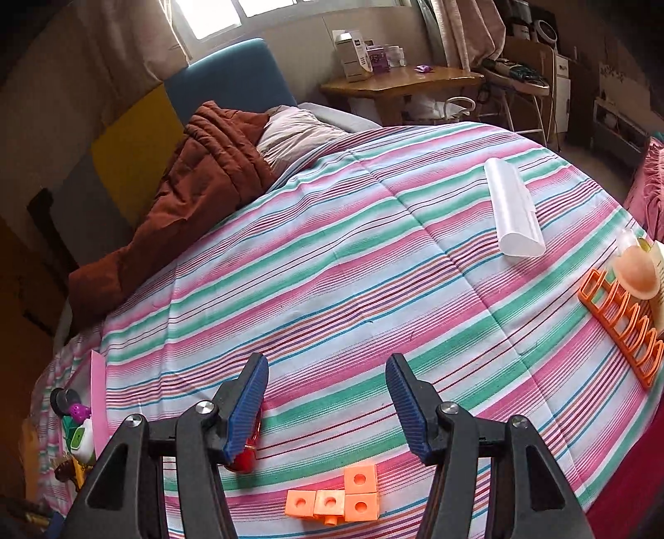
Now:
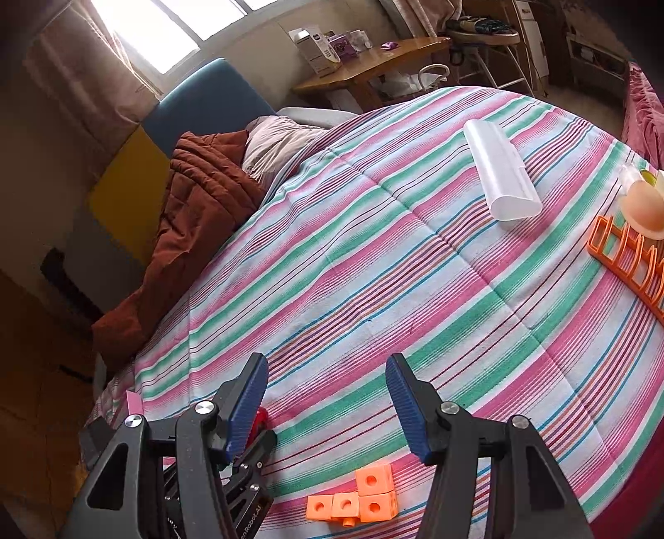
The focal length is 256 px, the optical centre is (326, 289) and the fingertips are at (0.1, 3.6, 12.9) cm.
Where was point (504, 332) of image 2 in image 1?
[497, 354]
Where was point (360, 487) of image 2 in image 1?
[347, 485]
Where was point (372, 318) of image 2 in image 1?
[374, 320]
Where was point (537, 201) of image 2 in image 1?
[542, 244]
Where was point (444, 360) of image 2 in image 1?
[439, 370]
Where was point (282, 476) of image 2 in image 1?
[258, 466]
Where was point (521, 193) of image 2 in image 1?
[529, 233]
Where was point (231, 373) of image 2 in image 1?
[212, 352]
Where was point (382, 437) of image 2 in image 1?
[370, 437]
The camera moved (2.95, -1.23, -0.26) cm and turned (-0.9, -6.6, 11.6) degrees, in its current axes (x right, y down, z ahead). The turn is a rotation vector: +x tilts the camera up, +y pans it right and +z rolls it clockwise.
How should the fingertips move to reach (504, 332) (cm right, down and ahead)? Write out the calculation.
Same point in image 1: (497, 354)
Lens distortion: too large to triangulate
Estimated depth ≈ 14.3 cm
Right of the camera ≈ 12.3 cm
Down from the camera ≈ 3.0 cm
Offset = (right, down, depth) - fingertips = (12.3, 3.0, 14.3) - (0.1, 3.6, 12.9) = (12.2, -0.6, 1.4) cm
Would closing now pinch that exact spot? no
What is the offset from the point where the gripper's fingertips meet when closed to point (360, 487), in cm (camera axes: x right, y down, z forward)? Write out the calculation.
Same point in image 1: (347, 485)
Lens distortion: too large to triangulate
Estimated depth ≈ 12.3 cm
Right of the camera ≈ 2.1 cm
Down from the camera ≈ 12.4 cm
Offset = (right, down, depth) - fingertips = (2.1, 12.4, 12.3) - (0.1, 3.6, 12.9) = (2.0, 8.8, -0.6) cm
Would closing now pinch that exact spot? no
